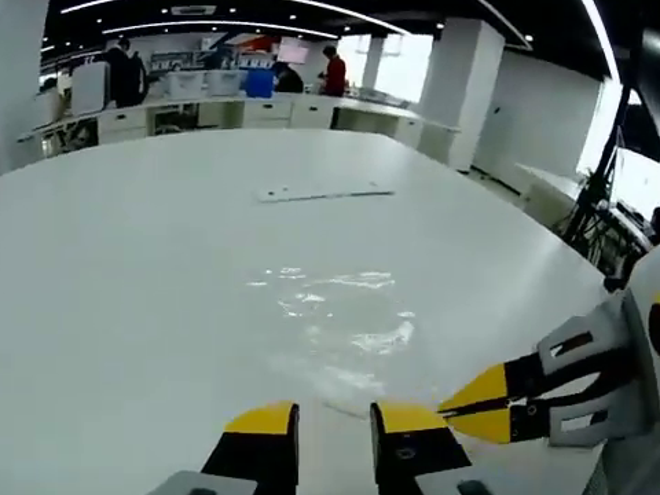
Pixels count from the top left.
[INFO] point column 264, row 238 distance to camera: 38 centimeters.
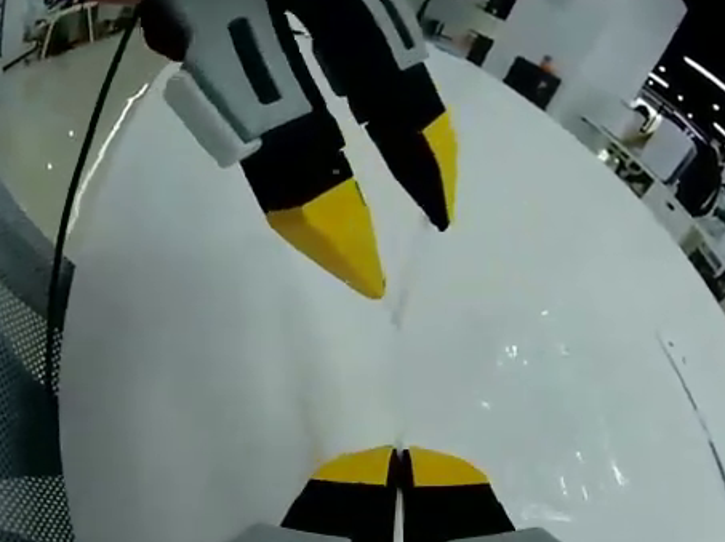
[INFO] point column 116, row 357 distance to camera: 15 centimeters.
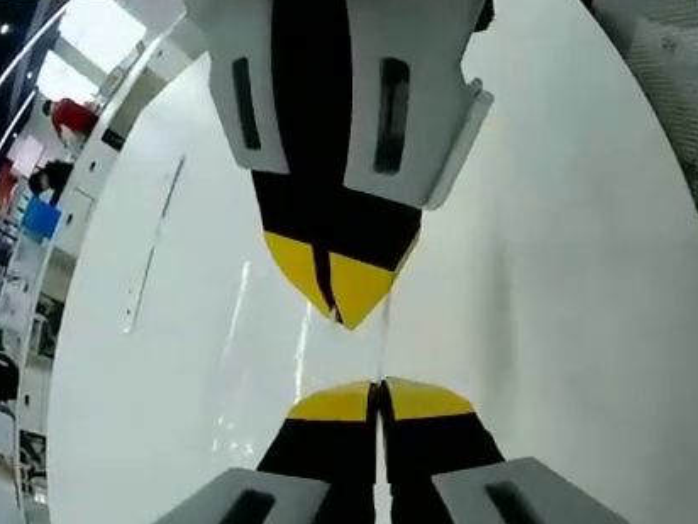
[INFO] point column 602, row 78 distance to camera: 18 centimeters.
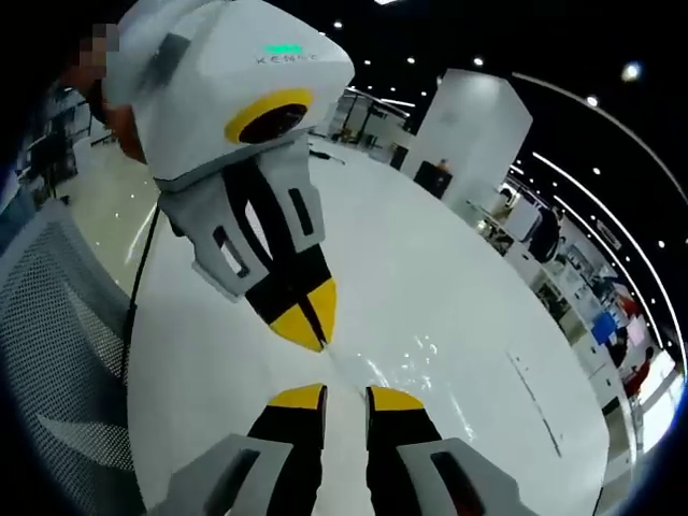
[INFO] point column 418, row 134 distance to camera: 249 centimeters.
